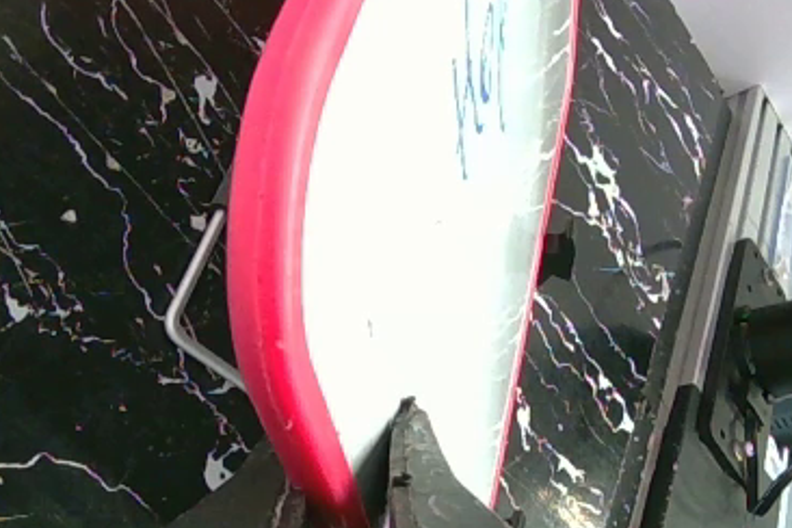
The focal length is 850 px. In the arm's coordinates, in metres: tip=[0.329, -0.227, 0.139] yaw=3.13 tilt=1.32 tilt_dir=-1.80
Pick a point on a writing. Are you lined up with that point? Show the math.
Writing: at (479, 74)
Where the gripper would land if it went straight down: (50, 513)
Gap right in the picture ≈ 0.019 m
Gap up in the picture ≈ 0.076 m
Picture right, in the arm's axes = (cos(yaw), sin(yaw)) = (cos(3.13), sin(3.13)) = (-1.000, 0.012)
Picture up, in the arm's axes = (-sin(yaw), cos(yaw)) = (-0.012, -1.000)
Move = gap right · picture right + gap up · picture up = 0.019 · (-1.000, 0.012) + 0.076 · (-0.012, -1.000) = (-0.020, -0.076) m
New position = tip + move = (0.329, -0.227) + (-0.020, -0.076) = (0.309, -0.303) m
Distance to move = √((-0.020)² + (-0.076)²) = 0.079 m
Lined up (within 0.02 m)? 0.079 ≥ 0.02, so no
